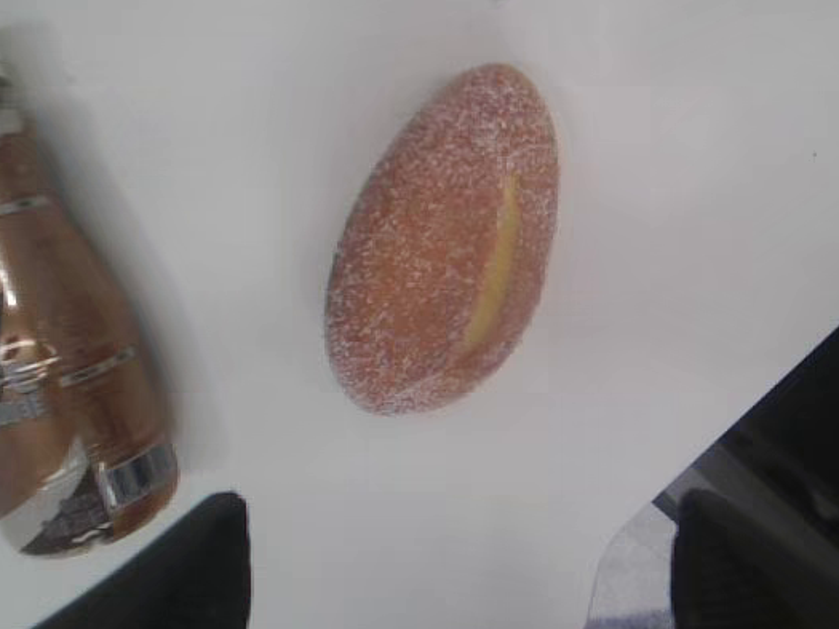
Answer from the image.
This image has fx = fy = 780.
Approach-axis distance from fingertips to the bottle, please.
1: 11 centimetres
2: 7 centimetres
-> 1: 11 centimetres
Approach-axis distance from fingertips to the bread, please.
1: 6 centimetres
2: 11 centimetres
3: 3 centimetres
-> 2: 11 centimetres
Compute the lateral displacement of the bottle from the center of the fingertips.
1: right by 12 centimetres
2: left by 12 centimetres
-> 2: left by 12 centimetres
